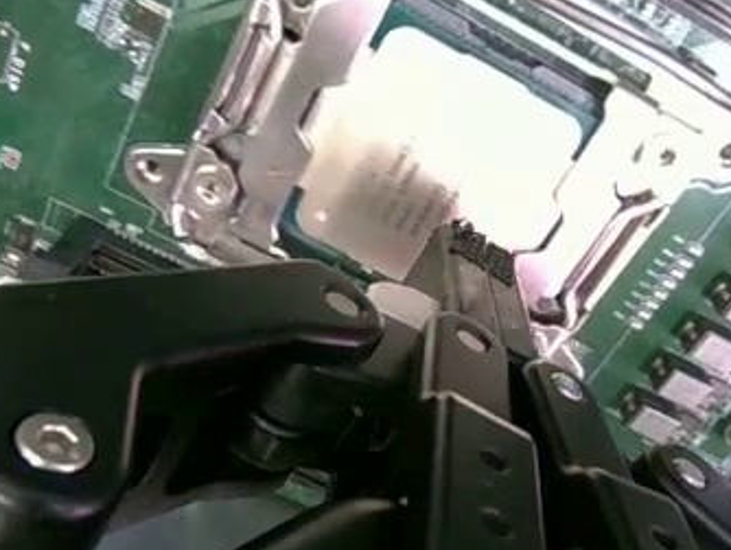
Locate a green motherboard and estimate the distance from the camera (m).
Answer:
[20, 40], 0.161 m

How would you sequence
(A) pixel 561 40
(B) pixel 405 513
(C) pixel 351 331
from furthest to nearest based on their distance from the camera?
1. (A) pixel 561 40
2. (C) pixel 351 331
3. (B) pixel 405 513

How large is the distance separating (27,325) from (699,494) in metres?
0.086

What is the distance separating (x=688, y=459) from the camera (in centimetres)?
12.2

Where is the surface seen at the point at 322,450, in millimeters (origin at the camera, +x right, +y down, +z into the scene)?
(-6, 23, 112)

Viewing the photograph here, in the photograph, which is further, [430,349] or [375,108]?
[375,108]

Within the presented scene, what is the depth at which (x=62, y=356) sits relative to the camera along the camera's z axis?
0.083 m

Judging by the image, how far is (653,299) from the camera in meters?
0.174

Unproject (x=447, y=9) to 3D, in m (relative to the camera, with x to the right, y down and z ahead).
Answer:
(0.014, -0.044, 0.148)

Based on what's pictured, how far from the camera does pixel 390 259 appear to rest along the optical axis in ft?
0.545

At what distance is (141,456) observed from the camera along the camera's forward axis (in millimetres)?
95

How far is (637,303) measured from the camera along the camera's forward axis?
0.575 feet

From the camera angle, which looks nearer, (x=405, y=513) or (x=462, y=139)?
(x=405, y=513)

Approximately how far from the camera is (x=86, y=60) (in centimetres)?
16.2

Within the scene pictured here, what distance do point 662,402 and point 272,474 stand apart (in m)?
0.102

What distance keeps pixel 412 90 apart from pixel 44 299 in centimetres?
8.2

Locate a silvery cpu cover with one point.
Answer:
[263,84]

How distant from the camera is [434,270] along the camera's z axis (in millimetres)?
147

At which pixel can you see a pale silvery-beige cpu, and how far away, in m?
(423, 150), 0.156 m

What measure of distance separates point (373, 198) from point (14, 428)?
0.098 meters
